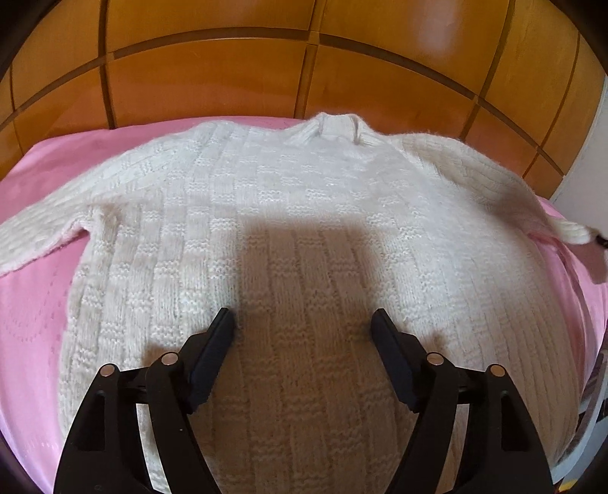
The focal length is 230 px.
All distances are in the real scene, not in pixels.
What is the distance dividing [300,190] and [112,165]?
0.192 meters

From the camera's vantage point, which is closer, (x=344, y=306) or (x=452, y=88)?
(x=344, y=306)

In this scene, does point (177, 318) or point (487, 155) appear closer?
point (177, 318)

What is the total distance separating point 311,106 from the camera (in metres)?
0.350

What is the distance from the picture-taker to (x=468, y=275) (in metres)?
0.147

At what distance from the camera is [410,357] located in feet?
0.240

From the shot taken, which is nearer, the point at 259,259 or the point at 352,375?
the point at 352,375

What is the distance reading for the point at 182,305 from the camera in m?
0.103

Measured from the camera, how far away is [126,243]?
116mm

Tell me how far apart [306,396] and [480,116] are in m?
0.617

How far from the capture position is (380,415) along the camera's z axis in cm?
8.4

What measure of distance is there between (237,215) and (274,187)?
0.131 ft

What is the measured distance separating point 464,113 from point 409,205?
41.2 cm

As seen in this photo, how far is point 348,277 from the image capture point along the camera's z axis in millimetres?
131

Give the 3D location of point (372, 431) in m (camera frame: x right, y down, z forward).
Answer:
(0.030, 0.079, 0.079)

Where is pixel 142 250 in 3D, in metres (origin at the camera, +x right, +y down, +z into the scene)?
(-0.098, -0.002, 0.117)

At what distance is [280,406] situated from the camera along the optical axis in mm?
83

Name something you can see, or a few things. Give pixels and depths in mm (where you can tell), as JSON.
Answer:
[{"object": "wooden headboard", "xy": [213, 80], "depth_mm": 282}, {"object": "bed", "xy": [34, 304]}, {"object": "white knitted sweater", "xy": [304, 213], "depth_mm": 158}]
